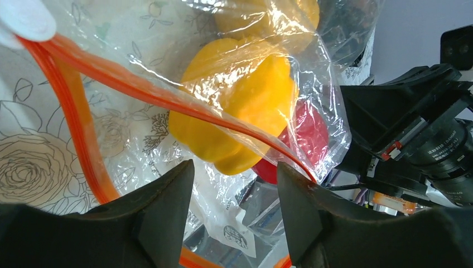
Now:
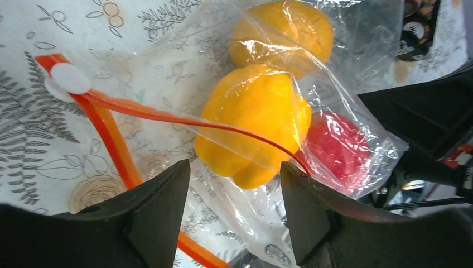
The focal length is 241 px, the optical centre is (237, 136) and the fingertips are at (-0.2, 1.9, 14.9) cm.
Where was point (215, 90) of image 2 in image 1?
[200, 54]
